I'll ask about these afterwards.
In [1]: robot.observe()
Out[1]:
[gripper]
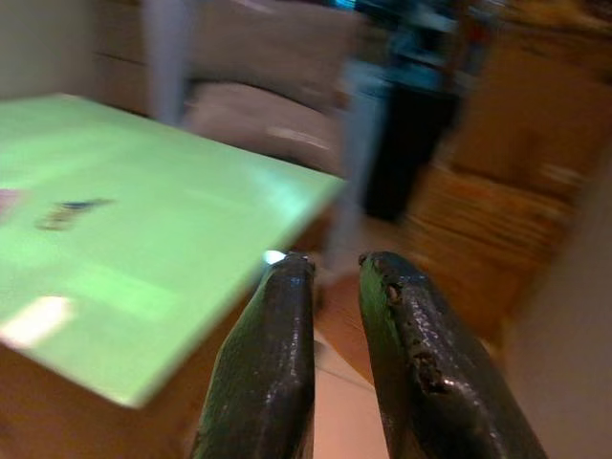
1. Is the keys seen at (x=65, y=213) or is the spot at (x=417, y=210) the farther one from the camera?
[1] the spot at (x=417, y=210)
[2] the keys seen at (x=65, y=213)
[1]
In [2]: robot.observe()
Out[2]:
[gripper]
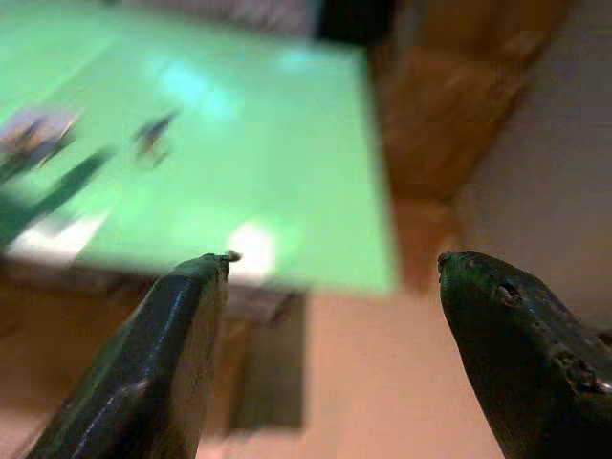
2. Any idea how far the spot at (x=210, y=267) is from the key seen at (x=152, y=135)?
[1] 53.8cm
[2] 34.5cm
[2]
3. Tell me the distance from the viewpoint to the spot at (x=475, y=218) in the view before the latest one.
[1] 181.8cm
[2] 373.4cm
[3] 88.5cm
[3]
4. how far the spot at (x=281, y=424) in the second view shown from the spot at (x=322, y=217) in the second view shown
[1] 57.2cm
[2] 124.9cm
[1]
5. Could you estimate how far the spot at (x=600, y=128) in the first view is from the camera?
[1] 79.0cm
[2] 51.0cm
[1]
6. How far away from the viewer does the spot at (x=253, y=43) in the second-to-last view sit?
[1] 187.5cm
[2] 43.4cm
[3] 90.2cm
[3]
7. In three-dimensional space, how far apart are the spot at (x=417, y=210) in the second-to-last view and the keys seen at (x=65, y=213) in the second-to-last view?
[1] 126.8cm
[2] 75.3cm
[2]
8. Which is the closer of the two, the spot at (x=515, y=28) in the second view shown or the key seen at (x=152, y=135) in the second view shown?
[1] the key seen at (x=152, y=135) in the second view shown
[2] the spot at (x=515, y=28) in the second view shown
[1]
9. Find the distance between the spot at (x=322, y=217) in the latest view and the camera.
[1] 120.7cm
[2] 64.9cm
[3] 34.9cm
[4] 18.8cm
[3]
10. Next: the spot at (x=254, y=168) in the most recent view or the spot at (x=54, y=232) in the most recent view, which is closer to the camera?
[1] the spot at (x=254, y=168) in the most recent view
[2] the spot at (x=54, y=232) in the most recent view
[2]
